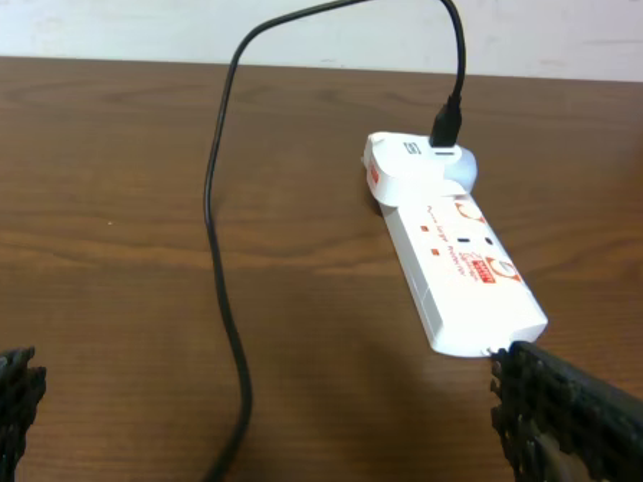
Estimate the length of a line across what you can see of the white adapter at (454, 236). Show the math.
True size ~ 6.5 cm
Endpoints: (398, 258), (487, 224)
Size in pixels = sqrt((487 - 398)**2 + (258 - 224)**2) = 95 px
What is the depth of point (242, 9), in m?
0.539
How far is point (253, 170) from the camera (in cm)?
39.7
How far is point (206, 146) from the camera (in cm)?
42.7
